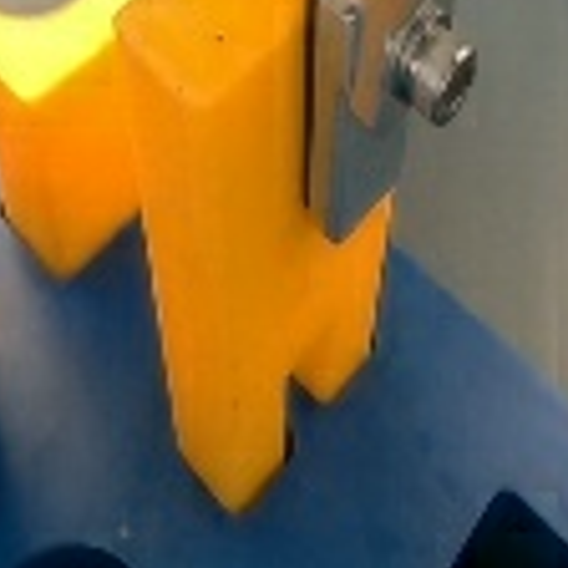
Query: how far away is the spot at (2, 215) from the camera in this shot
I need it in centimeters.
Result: Roughly 22 cm from the viewpoint.
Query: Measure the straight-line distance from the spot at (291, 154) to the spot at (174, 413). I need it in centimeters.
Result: Just about 7 cm.
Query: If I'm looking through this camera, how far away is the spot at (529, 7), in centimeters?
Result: About 36 cm.
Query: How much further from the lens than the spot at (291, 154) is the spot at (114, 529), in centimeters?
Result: Roughly 5 cm.
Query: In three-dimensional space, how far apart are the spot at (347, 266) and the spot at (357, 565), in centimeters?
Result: About 5 cm.
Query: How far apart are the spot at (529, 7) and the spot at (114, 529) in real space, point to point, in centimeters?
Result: Just about 27 cm.
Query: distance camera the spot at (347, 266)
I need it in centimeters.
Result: Roughly 18 cm from the viewpoint.
